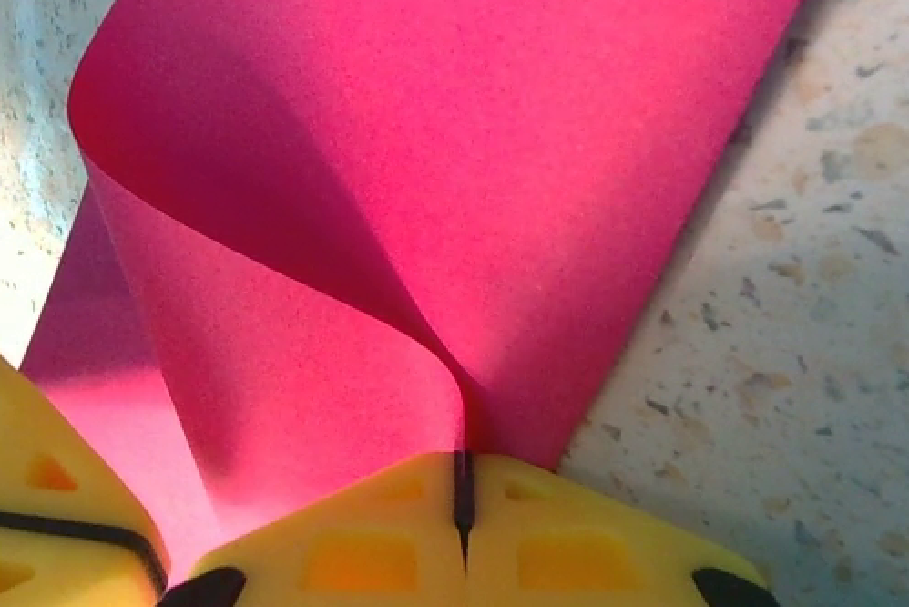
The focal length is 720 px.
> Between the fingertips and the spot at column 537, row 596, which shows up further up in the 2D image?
the fingertips
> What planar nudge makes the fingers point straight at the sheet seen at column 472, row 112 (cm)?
0.0 centimetres to the right, 4.8 centimetres up
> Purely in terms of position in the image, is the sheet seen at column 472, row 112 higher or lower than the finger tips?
higher
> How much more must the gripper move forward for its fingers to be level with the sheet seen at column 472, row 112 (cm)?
1.2 centimetres
